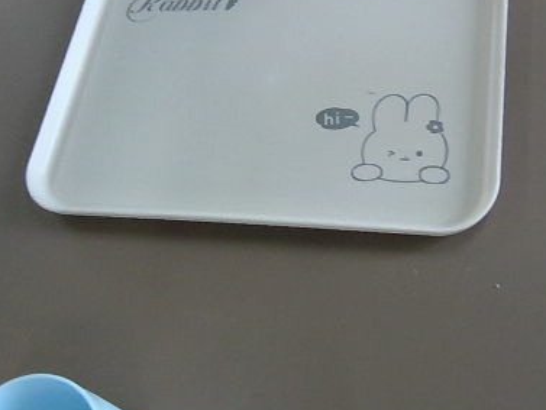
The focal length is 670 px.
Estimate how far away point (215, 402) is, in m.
0.355
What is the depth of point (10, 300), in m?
0.391
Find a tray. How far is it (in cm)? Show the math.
Pixel: (303, 81)
Endpoints: (61, 69), (502, 87)
Span in the image = √((502 - 61)² + (87 - 69)²) = 441 px
Actual span ≈ 28.8 cm
Depth = focal length · actual span / span in the image = 670 · 28.8 / 441 = 43.8 cm
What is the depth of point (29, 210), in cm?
41.2
